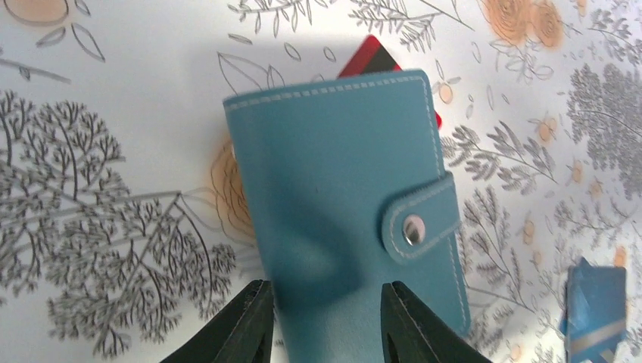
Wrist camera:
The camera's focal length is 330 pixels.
the red credit card seen at (373, 60) horizontal offset from tool tip: 1.8 centimeters to the right.
the card holder seen at (348, 184) horizontal offset from tool tip: 0.6 centimeters to the right.
Image up/down needed from the gripper axis for the red credit card seen at (373, 60): Up.
the red credit card seen at (373, 60) depth along approach from the fingertips: 7.2 centimeters.
remaining gripper advance to the card holder seen at (348, 184): 1.8 centimeters.
fingers-to-card holder seen at (348, 184) vertical offset, gripper frame: 2.8 centimeters up.
